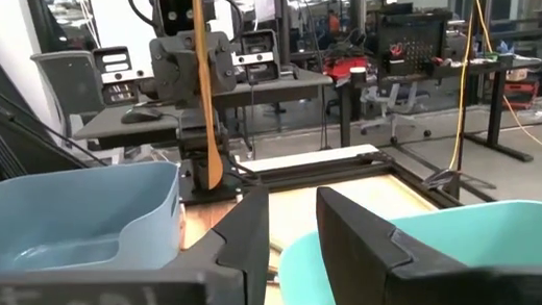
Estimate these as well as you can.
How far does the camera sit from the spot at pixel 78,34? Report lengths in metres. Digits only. 3.094
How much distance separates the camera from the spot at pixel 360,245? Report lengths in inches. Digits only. 2.8
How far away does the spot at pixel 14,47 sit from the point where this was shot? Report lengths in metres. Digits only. 2.770
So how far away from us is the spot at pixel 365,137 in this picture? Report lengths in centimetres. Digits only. 335.6
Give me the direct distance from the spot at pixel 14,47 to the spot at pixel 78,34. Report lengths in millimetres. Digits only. 536
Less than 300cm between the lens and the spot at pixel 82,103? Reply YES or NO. YES
